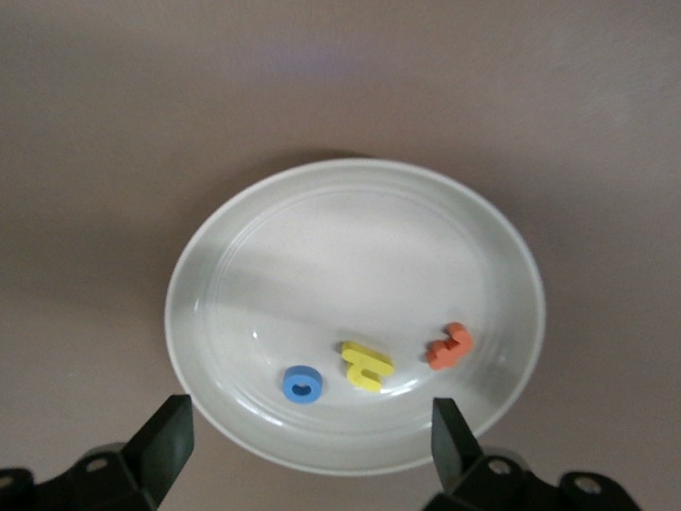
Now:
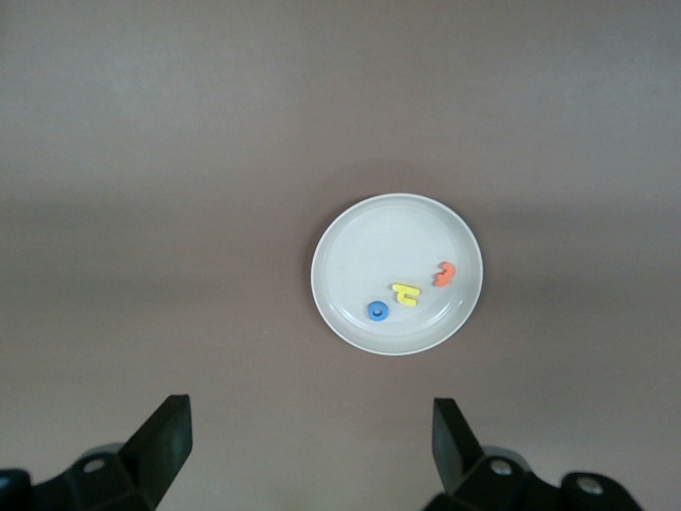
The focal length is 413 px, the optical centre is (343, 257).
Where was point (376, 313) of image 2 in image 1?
[299, 389]
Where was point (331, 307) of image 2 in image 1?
[209, 365]
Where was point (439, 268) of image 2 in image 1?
[444, 334]
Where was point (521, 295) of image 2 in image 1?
[574, 401]
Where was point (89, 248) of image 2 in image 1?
out of view
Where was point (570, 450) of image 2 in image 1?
out of view
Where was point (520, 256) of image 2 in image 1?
[601, 337]
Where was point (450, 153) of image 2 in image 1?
[545, 96]
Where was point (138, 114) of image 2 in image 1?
out of view
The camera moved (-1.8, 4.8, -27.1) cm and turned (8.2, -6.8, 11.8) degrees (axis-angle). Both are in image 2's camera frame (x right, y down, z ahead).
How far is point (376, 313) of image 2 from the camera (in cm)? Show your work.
In image 1: (299, 389)
Lens distortion: small
Corrected for the turn = (299, 389) rotated by (-8.2, 6.8, -11.8) degrees = (383, 459)
Shift in y = 459 - 313 = 146 px
Pixels from centre = 459 - 257 = 202 px
Depth = (focal length × move down - pixels from centre × move ahead) / shift = (413 × 4.8 - 202 × (-27.1)) / 146 = (1982.4 - (-5474.2)) / 146 = 7456.6 / 146 = 51.1 cm
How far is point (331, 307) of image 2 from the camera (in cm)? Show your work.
In image 1: (209, 365)
Lens distortion: small
Corrected for the turn = (209, 365) rotated by (-8.2, 6.8, -11.8) degrees = (287, 448)
Shift in y = 448 - 307 = 141 px
Pixels from centre = 448 - 257 = 191 px
Depth = (focal length × move down - pixels from centre × move ahead) / shift = (413 × 4.8 - 191 × (-27.1)) / 141 = (1982.4 - (-5176.1)) / 141 = 7158.5 / 141 = 50.8 cm
